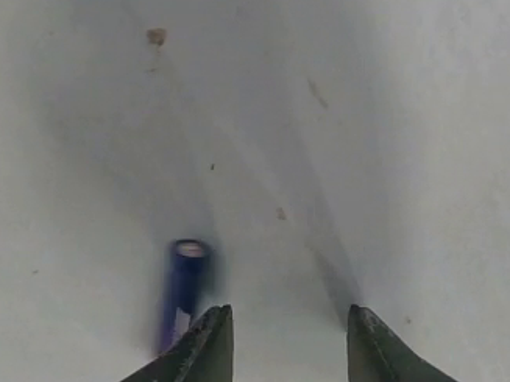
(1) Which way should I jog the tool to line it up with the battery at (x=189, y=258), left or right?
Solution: Confirmed: left.
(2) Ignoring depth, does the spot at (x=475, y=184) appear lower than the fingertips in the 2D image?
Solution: No.
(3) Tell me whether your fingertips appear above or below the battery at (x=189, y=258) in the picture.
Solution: In the picture, the fingertips are below the battery at (x=189, y=258).
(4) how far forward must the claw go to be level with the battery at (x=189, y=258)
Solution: About 0.6 in.
